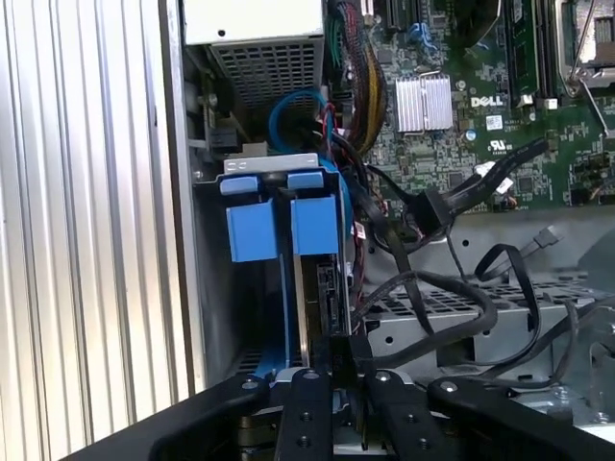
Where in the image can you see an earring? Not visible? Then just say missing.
missing
What's the depth of pixel (37, 298) in this frame?
0.333m
Tell me the distance between the camera and the disk near (317, 289). Not visible? Then just say missing.
0.184m
